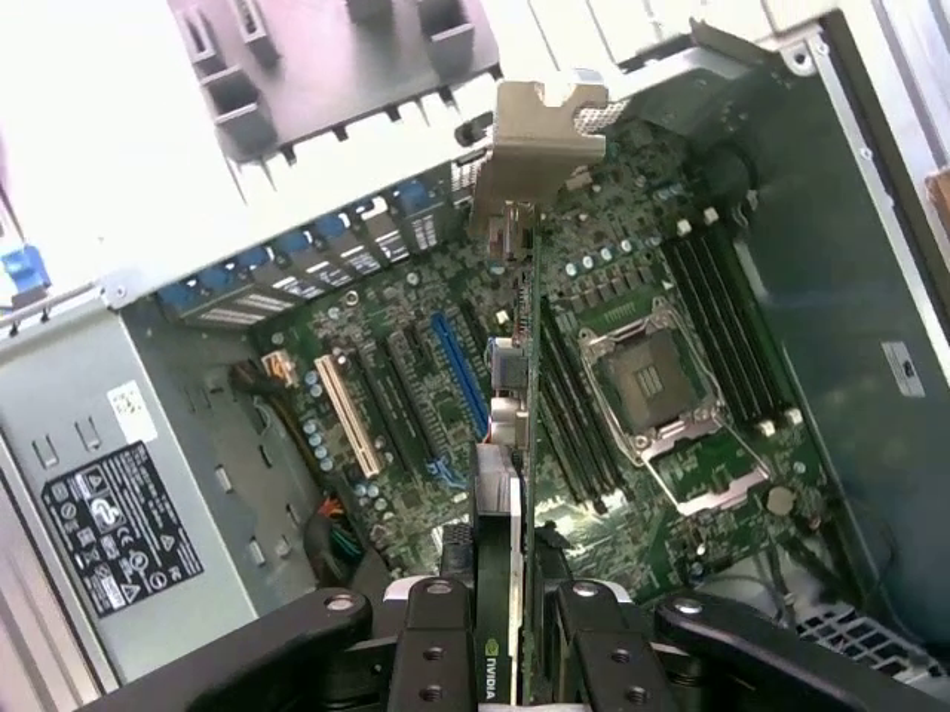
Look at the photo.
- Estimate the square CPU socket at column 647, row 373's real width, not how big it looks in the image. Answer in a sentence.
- The real width of the square CPU socket at column 647, row 373 is roughly 1.9 inches.
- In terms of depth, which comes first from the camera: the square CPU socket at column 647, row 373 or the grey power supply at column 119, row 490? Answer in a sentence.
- Between the square CPU socket at column 647, row 373 and the grey power supply at column 119, row 490, the one that comes first in depth is the grey power supply.
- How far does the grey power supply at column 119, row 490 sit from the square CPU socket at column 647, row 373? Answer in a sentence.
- The 3D distance between the square CPU socket at column 647, row 373 and the grey power supply at column 119, row 490 comes to 12.5 inches.
